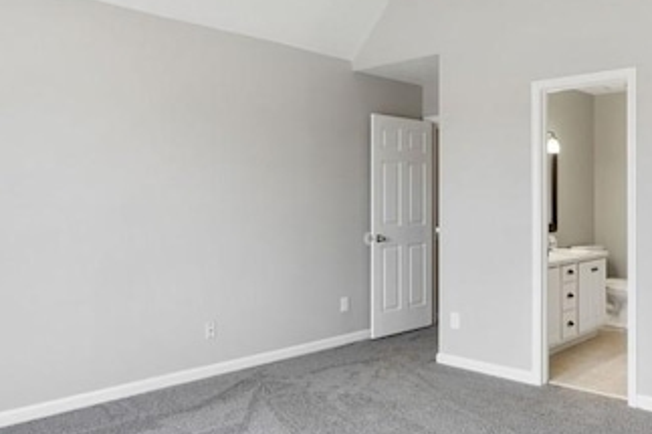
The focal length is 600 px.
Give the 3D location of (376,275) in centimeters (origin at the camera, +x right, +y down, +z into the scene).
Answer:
(48, 52, 533)

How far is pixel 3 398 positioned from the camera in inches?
145

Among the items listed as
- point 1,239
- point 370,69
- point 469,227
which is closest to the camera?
point 1,239

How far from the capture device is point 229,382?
4.28m

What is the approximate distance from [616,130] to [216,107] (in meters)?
4.06

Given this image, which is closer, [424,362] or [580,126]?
[424,362]

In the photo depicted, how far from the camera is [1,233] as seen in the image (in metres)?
3.65

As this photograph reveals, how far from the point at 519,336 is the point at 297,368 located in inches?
65.2

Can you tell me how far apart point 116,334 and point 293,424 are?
4.53 feet

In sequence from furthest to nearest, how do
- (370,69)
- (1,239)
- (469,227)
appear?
(370,69)
(469,227)
(1,239)

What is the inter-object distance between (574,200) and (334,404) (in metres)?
3.52

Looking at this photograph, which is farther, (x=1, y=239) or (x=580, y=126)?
(x=580, y=126)

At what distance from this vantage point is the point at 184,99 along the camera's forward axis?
4330 millimetres

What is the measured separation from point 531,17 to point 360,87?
1.84 m

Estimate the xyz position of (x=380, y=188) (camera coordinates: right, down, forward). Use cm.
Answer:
(51, -25, 532)

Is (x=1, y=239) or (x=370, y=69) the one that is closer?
(x=1, y=239)

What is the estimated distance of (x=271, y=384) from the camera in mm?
4187

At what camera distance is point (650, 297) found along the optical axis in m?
3.28

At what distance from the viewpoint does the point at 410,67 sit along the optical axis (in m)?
5.06

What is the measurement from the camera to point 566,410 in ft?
11.2

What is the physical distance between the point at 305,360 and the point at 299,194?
1.32 m

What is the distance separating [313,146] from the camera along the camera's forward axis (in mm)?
5040

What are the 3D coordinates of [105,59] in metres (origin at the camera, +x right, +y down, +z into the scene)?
(-1.34, -0.99, 3.99)
